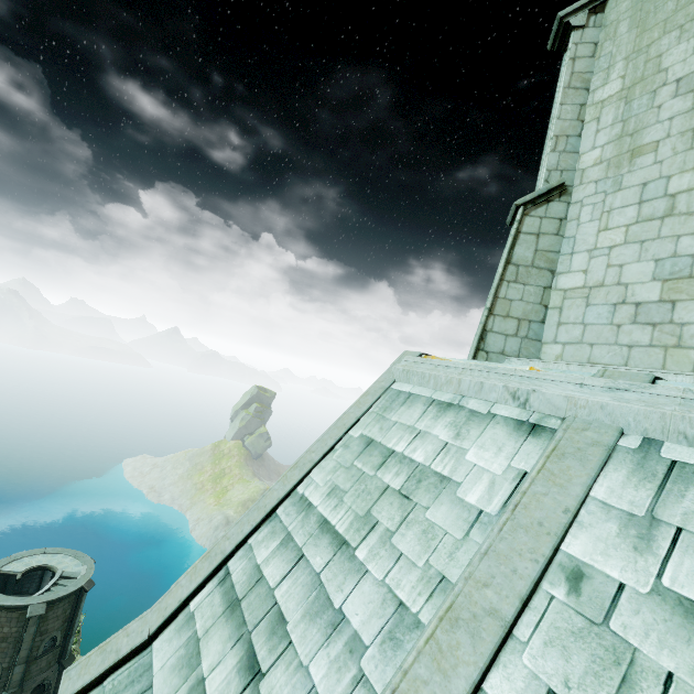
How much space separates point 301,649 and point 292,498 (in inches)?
92.4

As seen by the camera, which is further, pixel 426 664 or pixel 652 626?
pixel 426 664

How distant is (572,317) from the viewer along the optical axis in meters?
6.43

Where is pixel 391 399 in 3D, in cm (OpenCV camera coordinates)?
(85, 100, 668)

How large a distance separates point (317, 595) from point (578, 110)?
984cm

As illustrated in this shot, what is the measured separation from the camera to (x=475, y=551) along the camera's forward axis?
358cm

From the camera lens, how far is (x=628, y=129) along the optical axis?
252 inches

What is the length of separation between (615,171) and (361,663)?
842 cm

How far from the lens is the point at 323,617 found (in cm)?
395

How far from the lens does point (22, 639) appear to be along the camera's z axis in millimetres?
23438

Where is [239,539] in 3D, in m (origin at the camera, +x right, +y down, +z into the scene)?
(-1.76, 3.17, 5.80)

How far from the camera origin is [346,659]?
347cm

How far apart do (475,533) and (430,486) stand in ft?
2.92

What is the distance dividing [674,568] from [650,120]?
282 inches

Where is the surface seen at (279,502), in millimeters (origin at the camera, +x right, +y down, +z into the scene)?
(-1153, 2673, 6029)

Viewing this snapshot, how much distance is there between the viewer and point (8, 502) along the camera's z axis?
229ft

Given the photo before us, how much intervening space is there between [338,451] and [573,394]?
12.4 ft

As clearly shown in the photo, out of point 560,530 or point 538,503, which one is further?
point 538,503

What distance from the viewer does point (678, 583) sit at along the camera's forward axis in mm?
2563

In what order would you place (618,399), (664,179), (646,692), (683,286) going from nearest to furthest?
(646,692) < (618,399) < (683,286) < (664,179)

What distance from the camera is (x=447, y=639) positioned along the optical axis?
10.00ft

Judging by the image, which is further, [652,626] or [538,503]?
[538,503]

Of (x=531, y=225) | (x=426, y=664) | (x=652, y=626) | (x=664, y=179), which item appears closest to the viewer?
(x=652, y=626)
